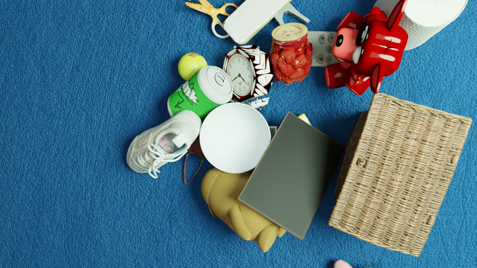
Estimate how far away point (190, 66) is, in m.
0.727
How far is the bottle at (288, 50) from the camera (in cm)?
69.9
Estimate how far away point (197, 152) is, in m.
0.787
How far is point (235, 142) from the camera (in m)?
0.686
